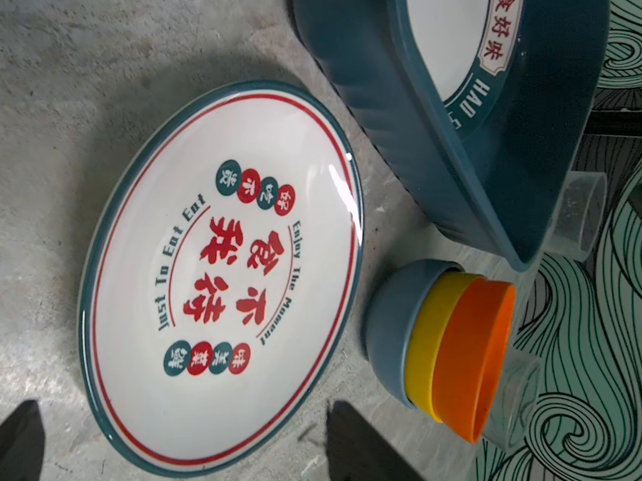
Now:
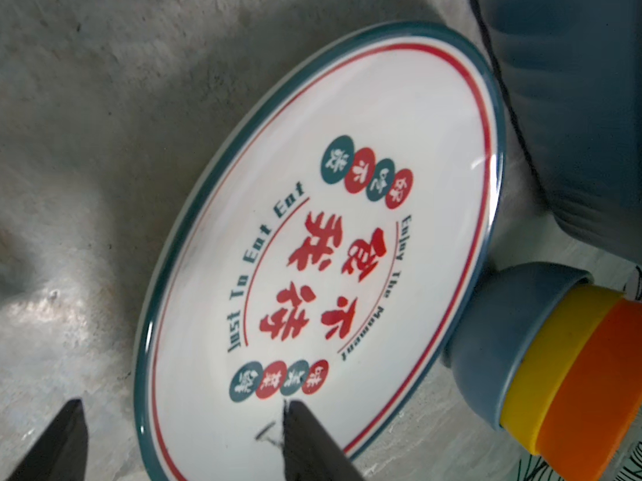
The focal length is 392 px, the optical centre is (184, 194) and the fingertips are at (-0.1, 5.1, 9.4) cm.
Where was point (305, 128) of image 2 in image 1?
[196, 153]
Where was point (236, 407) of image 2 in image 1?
[171, 380]
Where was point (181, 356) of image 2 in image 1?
[118, 333]
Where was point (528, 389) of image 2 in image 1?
[418, 359]
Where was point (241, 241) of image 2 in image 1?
[159, 238]
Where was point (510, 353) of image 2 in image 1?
[403, 332]
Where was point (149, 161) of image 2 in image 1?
[85, 180]
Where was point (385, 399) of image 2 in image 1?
[300, 379]
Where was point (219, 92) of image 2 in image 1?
[132, 131]
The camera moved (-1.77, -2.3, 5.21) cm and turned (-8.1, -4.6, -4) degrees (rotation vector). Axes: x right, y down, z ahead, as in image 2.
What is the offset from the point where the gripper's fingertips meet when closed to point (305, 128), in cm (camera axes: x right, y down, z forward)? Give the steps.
In image 1: (196, 153)
Lens distortion: small
Corrected for the turn = (196, 153) rotated by (8.1, 4.6, 4) degrees = (233, 97)
Disparity in x = 233 - 305 = -72 px
Pixels from centre = 233 - 184 = 49 px
Depth = (focal length * move right - pixels from centre * move ahead) / disparity = (392 * (-1.77) - 49 * 5.21) / (-72) = (-693.84 - 255.29) / (-72) = -949.13 / (-72) = 13.2 cm
Right of the camera = (x - centre x) * depth / focal length = (305 - 184) * 13.2 / 392 = 4.1 cm
Down from the camera = (y - centre y) * depth / focal length = (128 - 194) * 13.2 / 392 = -2.2 cm
Offset = (right, down, depth) - fingertips = (4.1, -2.2, 13.2) - (-0.1, 5.1, 9.4) = (4.2, -7.3, 3.8) cm
Would closing now pinch that exact spot? no
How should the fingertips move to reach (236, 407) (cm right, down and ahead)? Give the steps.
In image 1: (171, 380)
Lens distortion: small
Corrected for the turn = (171, 380) rotated by (8.1, 4.6, 4) degrees = (192, 316)
Disparity in y = 316 - 407 = -91 px
Pixels from centre = 316 - 194 = 122 px
Depth = (focal length * move down - pixels from centre * move ahead) / disparity = (392 * (-2.3) - 122 * 5.21) / (-91) = (-901.6 - 635.62) / (-91) = -1537.22 / (-91) = 16.9 cm
Right of the camera: about 2.3 cm
Down from the camera: about 8.6 cm
Offset = (right, down, depth) - fingertips = (2.3, 8.6, 16.9) - (-0.1, 5.1, 9.4) = (2.4, 3.5, 7.5) cm
Would closing now pinch that exact spot? no
